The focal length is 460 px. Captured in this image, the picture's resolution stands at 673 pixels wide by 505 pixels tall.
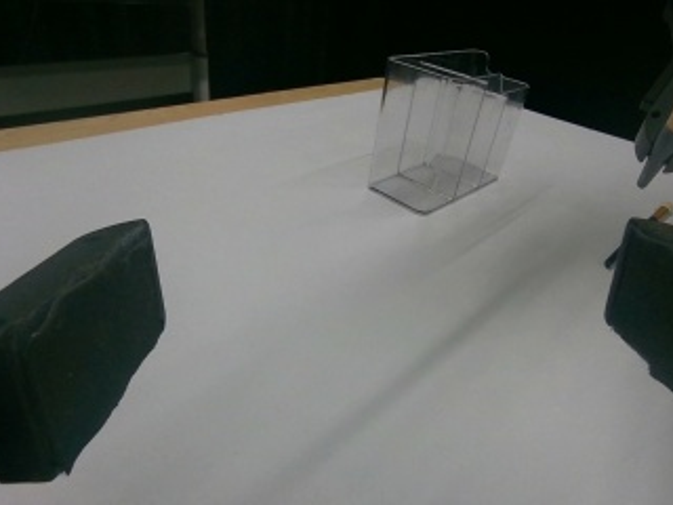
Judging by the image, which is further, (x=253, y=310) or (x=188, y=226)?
(x=188, y=226)

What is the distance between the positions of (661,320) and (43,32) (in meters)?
1.906

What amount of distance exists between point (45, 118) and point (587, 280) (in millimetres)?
1814

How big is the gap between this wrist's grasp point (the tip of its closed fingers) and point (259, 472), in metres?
0.112

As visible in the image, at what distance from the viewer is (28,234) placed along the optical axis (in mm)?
275

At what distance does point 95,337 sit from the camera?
67 millimetres

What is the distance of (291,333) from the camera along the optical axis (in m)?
0.230

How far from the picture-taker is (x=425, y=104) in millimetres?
318

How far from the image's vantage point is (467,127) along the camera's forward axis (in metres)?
0.329

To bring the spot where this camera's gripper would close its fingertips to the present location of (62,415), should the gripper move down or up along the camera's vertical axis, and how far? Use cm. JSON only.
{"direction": "down", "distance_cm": 2.6}

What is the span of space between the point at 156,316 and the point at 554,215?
1.192ft

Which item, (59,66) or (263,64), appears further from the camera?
(263,64)

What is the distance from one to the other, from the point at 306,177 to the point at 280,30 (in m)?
2.190

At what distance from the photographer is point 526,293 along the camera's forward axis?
279 millimetres

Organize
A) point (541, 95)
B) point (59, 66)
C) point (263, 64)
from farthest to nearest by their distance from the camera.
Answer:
point (263, 64), point (59, 66), point (541, 95)

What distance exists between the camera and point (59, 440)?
0.060 meters

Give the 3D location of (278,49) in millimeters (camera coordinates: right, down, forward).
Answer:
(-291, -1030, 2322)

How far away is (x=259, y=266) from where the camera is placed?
274 mm

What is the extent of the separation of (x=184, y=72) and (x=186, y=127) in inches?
65.08

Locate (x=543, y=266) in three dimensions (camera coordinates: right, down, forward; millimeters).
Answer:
(142, 9, 307)

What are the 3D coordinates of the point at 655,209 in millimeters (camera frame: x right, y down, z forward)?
(292, -40, 405)

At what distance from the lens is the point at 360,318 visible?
0.244 metres

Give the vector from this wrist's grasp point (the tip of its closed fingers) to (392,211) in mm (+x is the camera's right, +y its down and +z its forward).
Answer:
(34, -27, 241)

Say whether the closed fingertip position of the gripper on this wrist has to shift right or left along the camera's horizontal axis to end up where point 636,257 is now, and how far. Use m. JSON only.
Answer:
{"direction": "right", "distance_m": 0.040}

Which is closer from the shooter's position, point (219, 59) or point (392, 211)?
point (392, 211)

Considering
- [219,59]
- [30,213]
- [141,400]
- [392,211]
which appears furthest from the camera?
[219,59]

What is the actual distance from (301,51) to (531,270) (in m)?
2.404
